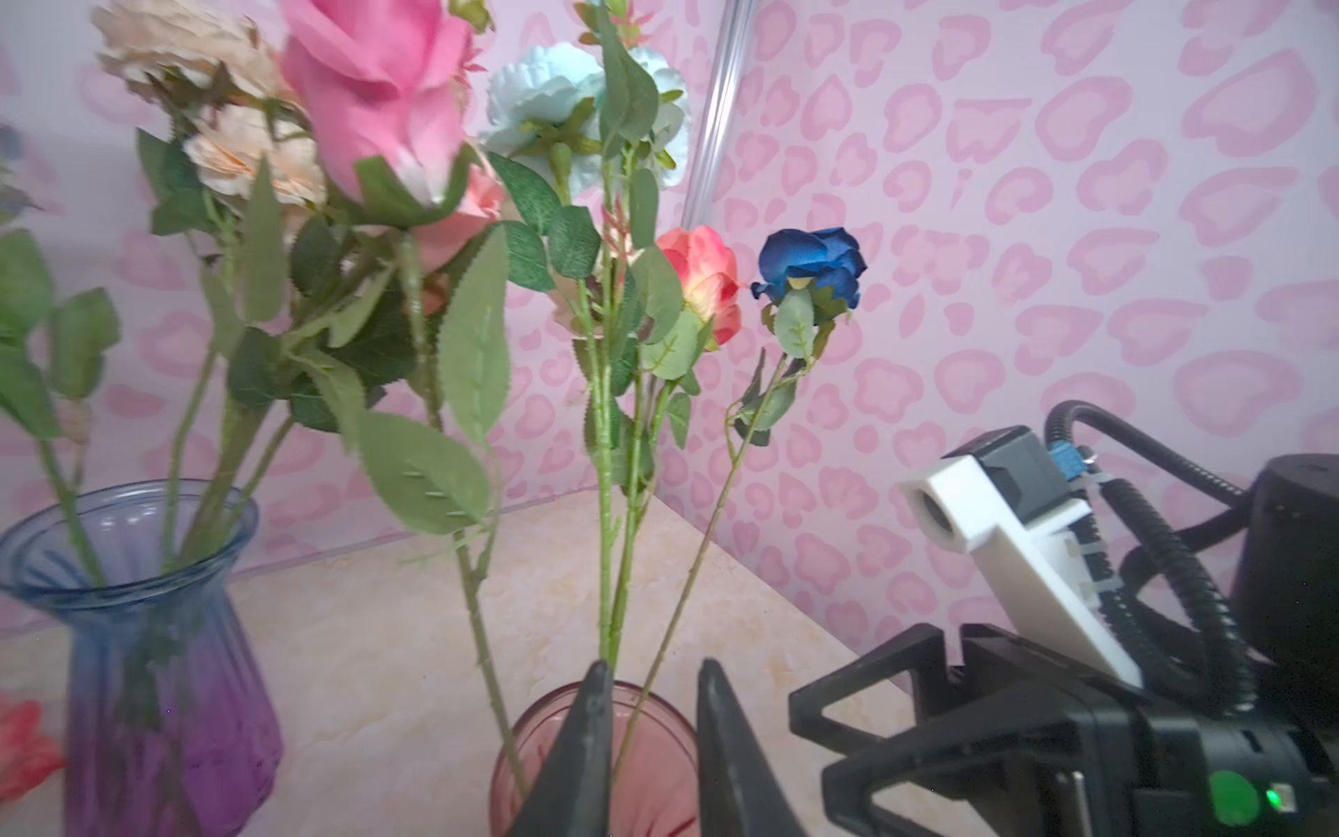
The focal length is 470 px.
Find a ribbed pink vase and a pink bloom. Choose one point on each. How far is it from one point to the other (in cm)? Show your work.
Ribbed pink vase: at (653, 809), depth ≈ 22.1 cm
Pink bloom: at (699, 257), depth ≈ 29.5 cm
Gap in the image plane ≈ 26.9 cm
Depth gap = 29.5 - 22.1 = 7.4 cm
Distance = √(gap in the image plane² + depth gap²) = √(26.9² + 7.4²) = 27.9 cm
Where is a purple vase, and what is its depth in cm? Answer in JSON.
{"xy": [174, 748], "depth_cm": 28.0}
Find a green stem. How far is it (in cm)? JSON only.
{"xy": [630, 742], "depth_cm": 23.6}
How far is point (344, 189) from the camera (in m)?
0.131
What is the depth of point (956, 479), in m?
0.180
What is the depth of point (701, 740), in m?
0.078
